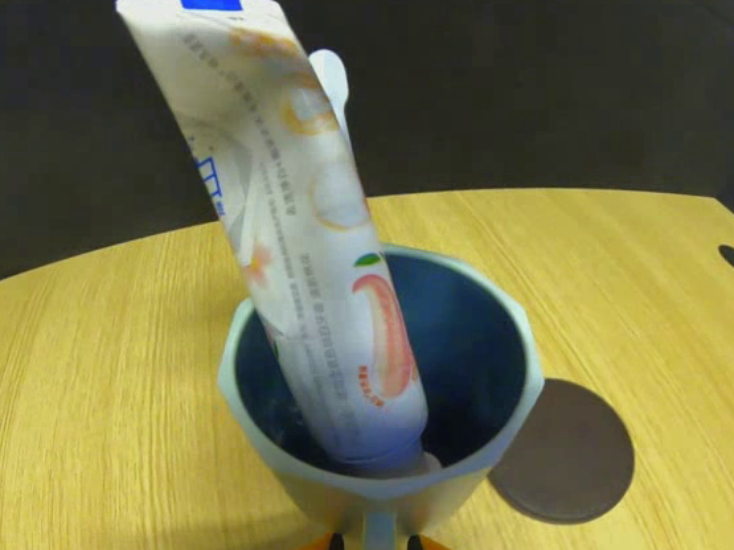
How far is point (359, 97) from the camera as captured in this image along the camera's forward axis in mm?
306

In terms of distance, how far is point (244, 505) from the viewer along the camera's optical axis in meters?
0.181

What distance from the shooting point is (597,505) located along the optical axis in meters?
0.175

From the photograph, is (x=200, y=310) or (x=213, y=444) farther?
(x=200, y=310)

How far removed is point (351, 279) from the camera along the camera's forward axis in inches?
3.96

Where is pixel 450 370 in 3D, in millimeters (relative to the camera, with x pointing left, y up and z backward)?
(-34, -43, -162)

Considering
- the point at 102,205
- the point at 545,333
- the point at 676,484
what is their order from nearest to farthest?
1. the point at 676,484
2. the point at 545,333
3. the point at 102,205

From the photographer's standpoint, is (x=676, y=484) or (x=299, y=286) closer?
(x=299, y=286)

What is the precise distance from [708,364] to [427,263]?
0.932ft

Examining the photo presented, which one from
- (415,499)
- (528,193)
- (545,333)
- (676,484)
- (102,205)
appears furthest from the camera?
(528,193)

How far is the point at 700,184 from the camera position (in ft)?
1.455

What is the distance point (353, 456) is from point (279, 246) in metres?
0.074

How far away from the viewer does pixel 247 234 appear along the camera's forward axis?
9.8 centimetres

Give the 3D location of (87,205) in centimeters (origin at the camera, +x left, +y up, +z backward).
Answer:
(24.1, 8.4, -31.2)

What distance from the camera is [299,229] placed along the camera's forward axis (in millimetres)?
95

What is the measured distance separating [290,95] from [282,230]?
3.6cm

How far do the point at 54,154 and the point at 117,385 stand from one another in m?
0.219

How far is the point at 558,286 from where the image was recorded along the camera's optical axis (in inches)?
12.25

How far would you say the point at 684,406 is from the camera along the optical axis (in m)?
0.222

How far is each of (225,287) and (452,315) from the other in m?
0.213

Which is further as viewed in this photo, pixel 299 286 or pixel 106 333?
pixel 106 333

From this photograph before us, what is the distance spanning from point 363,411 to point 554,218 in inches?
13.73

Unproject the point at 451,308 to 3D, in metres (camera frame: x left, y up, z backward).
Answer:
(-0.030, -0.013, -0.148)
